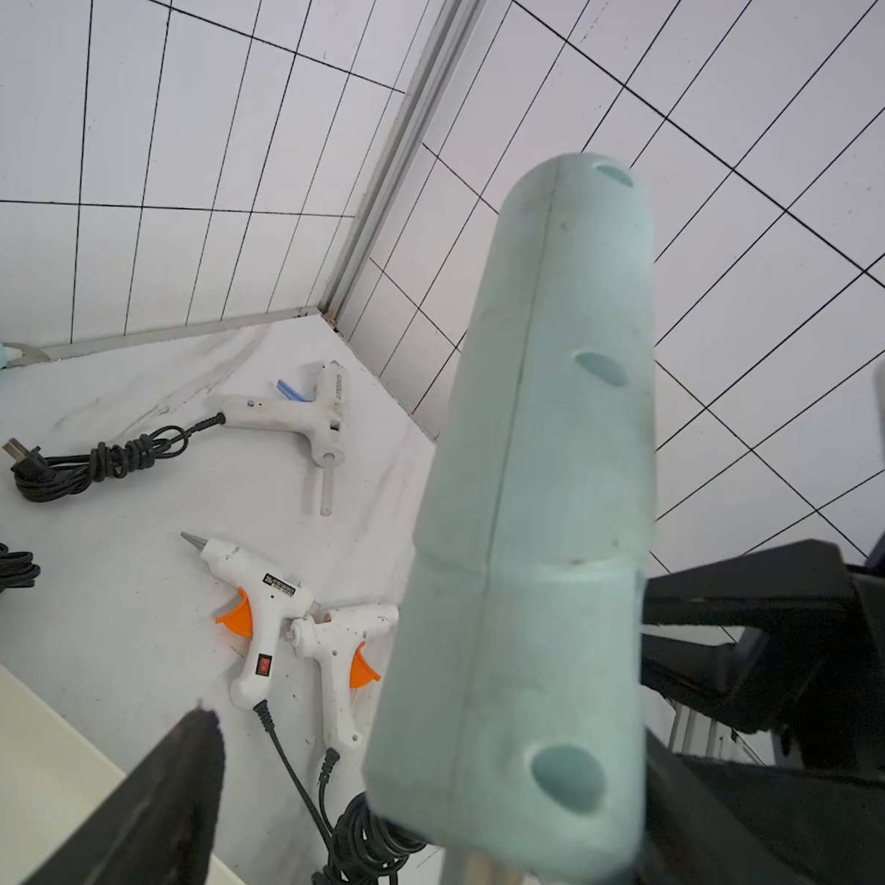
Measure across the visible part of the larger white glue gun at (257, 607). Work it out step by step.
Physical size ≈ 8.0 cm
Edges: (216, 620), (310, 592)
Apparent size = √((310 − 216)² + (620 − 592)²) = 98 px
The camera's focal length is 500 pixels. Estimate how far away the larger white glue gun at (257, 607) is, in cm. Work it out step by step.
Depth = focal length × physical size / apparent size = 500 × 8.0 / 98 = 40.8 cm
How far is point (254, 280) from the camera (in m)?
0.668
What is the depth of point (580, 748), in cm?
6.3
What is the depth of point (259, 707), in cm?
37.5
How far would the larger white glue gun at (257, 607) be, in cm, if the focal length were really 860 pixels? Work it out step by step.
Depth = focal length × physical size / apparent size = 860 × 8.0 / 98 = 70.2 cm
